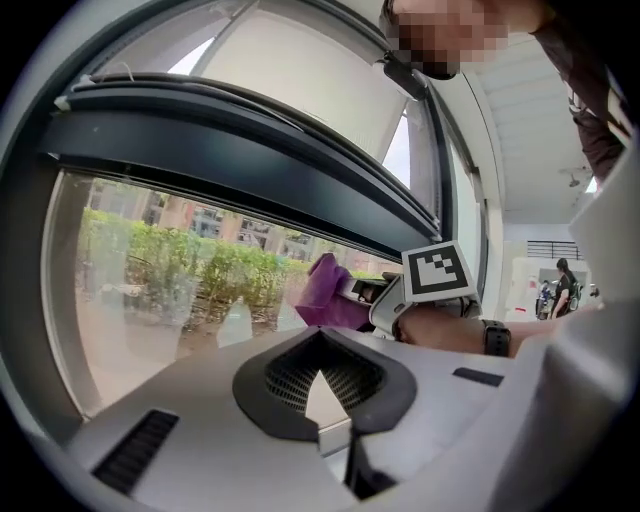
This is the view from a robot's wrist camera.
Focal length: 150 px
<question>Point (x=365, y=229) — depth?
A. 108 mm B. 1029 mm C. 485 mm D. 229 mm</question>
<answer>D</answer>
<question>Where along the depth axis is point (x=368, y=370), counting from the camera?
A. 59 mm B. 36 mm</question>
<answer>A</answer>
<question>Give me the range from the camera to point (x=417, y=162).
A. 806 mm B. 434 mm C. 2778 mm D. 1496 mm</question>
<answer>B</answer>
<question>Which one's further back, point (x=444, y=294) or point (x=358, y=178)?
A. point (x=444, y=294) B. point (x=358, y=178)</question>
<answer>B</answer>
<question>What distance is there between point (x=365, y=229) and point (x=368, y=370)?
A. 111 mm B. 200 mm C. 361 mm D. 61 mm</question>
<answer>B</answer>
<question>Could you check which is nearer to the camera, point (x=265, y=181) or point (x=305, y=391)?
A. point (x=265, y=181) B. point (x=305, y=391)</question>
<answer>B</answer>
